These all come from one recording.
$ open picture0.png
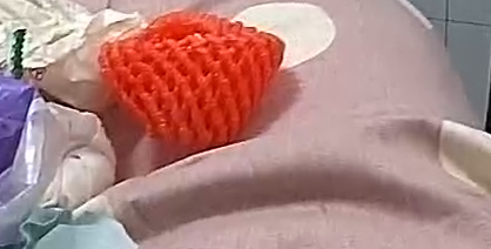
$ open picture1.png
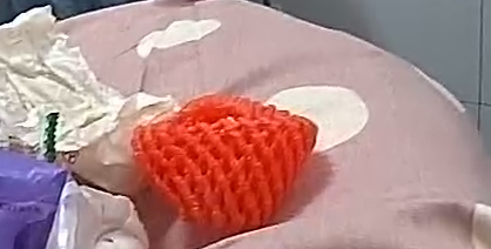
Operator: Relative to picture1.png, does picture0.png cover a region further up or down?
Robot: Down
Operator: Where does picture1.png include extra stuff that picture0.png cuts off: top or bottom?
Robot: Top
